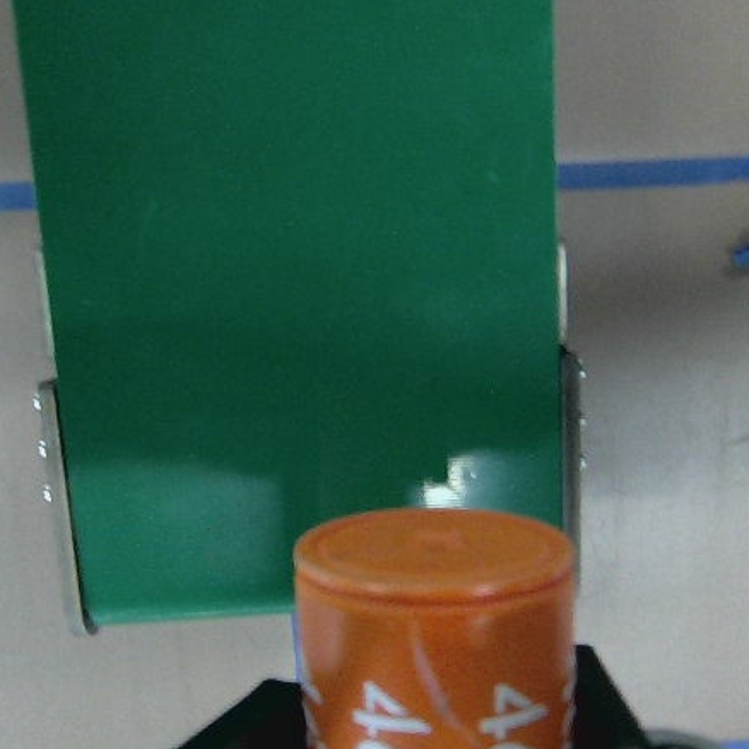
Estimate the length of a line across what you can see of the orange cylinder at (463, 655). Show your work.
Real span ≈ 4.6 cm
Opposite edges: (301, 655), (573, 655)
Span in the image = 573 − 301 = 272 px
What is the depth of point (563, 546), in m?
0.135
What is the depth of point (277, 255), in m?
0.219
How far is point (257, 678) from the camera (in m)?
0.318
